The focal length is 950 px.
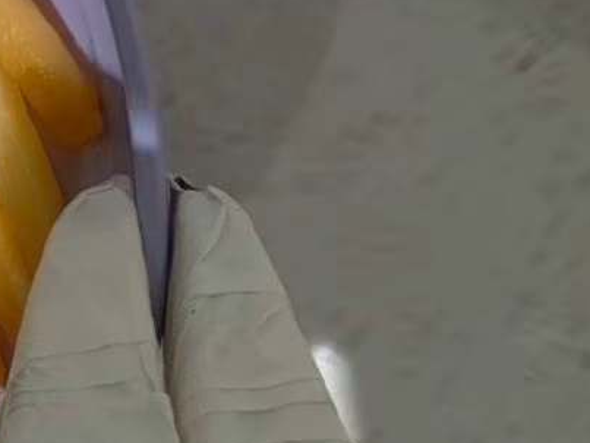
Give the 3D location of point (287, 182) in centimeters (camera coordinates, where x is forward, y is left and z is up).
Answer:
(18.2, 0.2, 0.7)

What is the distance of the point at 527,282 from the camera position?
177 millimetres

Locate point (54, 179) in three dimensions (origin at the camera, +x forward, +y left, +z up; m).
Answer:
(0.143, 0.037, 0.007)

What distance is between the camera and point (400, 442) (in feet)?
0.620

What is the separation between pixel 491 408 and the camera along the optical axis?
0.183 metres

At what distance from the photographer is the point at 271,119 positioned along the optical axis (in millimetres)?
179

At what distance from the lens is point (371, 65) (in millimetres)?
176

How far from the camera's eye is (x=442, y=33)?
0.568 feet

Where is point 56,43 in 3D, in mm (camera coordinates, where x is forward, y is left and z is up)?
(138, 35, 27)

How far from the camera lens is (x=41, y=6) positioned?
0.141 metres

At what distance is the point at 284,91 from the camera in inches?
7.00

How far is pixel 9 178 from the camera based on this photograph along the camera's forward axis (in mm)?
140
